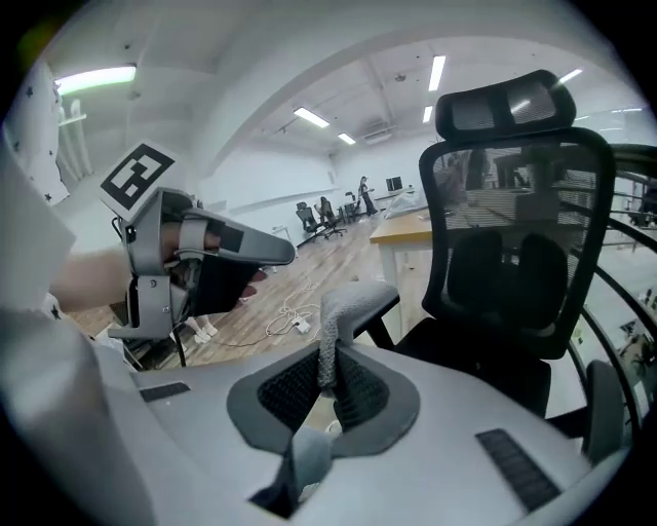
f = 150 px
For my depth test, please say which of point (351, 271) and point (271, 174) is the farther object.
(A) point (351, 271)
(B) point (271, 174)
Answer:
(B)
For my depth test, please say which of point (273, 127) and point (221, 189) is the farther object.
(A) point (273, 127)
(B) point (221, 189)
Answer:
(A)
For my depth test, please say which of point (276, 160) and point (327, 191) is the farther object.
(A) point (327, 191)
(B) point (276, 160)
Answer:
(A)
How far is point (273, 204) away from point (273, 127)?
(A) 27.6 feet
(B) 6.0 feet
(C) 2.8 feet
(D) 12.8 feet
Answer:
(B)
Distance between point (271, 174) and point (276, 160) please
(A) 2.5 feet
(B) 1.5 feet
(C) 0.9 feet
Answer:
(B)
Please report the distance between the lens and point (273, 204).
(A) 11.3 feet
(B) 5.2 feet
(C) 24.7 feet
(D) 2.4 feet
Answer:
(A)
